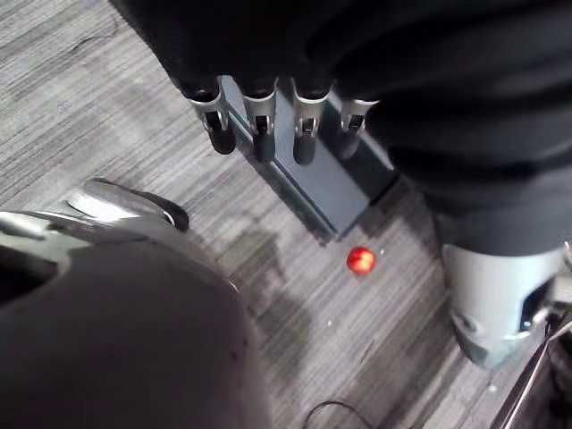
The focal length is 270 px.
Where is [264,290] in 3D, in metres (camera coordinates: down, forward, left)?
(0.150, 0.603, 0.065)

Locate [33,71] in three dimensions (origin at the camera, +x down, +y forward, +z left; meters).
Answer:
(-0.305, 0.541, 0.527)

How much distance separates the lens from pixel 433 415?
69.2 centimetres

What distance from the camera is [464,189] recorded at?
0.226ft

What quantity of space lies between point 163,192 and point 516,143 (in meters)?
0.606

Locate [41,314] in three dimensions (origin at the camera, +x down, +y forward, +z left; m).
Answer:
(0.036, 0.106, 0.099)

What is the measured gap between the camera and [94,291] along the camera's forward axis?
0.138 meters

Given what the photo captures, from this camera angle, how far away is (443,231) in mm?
89

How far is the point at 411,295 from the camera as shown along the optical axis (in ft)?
2.292

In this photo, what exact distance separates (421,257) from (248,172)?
19.49 inches

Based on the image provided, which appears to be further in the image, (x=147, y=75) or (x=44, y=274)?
(x=147, y=75)

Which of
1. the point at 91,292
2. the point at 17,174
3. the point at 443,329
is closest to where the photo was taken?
the point at 91,292

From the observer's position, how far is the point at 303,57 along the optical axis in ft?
0.231

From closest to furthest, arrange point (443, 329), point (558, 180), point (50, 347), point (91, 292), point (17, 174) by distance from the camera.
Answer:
point (558, 180) → point (50, 347) → point (91, 292) → point (17, 174) → point (443, 329)

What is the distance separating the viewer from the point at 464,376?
72.6 centimetres

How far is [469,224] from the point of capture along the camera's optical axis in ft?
0.259

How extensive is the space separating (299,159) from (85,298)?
0.447 ft

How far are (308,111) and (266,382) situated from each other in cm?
61.0

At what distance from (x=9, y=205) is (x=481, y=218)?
72.9cm

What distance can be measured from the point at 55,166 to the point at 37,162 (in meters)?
0.034

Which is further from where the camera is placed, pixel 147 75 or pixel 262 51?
pixel 147 75

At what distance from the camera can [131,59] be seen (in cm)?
58.6
